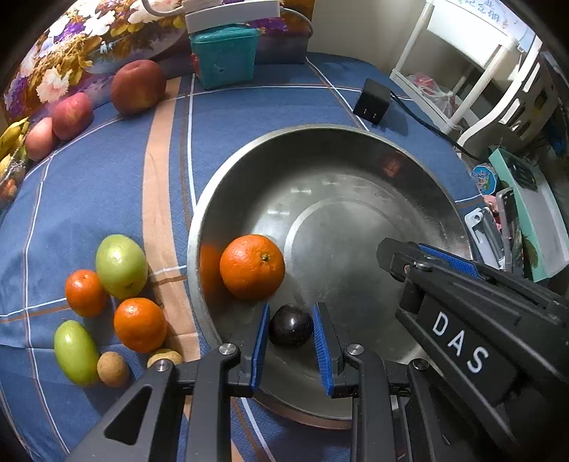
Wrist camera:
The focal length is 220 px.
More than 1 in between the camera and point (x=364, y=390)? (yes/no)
yes
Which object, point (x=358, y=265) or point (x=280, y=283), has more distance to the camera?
Point (x=358, y=265) is farther.
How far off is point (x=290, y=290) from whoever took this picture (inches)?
The depth is 5.9 in.
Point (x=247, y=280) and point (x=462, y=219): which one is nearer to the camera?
point (x=247, y=280)
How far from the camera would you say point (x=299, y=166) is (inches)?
Estimated at 6.9 in.
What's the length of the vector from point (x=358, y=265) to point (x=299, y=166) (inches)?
Around 3.7 in, point to point.
